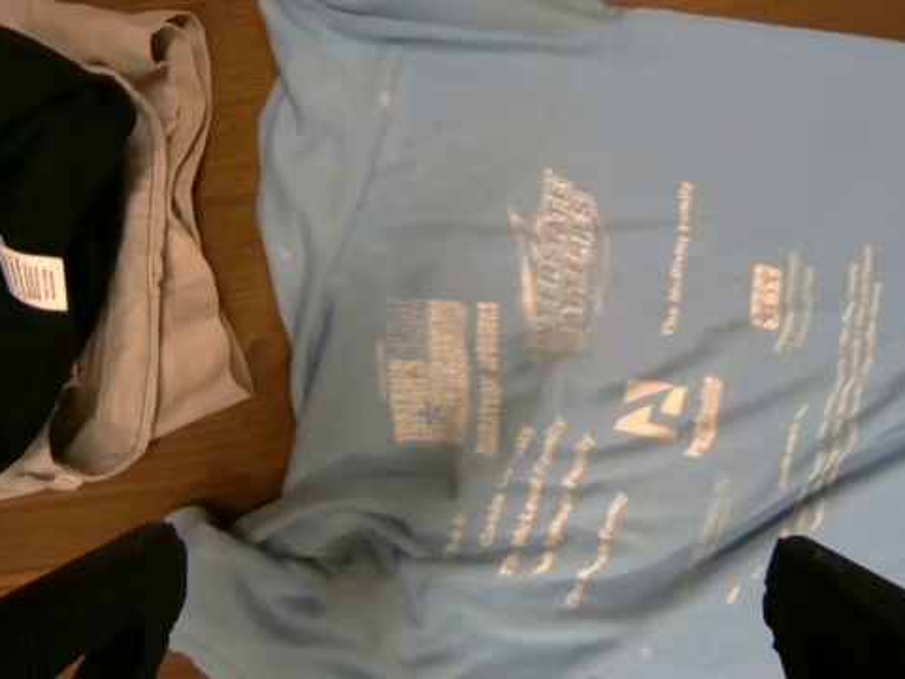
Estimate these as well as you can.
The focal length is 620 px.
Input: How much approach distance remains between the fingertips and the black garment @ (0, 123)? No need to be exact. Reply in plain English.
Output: It's 218 millimeters.
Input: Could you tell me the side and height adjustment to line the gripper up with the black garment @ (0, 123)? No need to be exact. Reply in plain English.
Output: Go 217 millimeters left and 40 millimeters up.
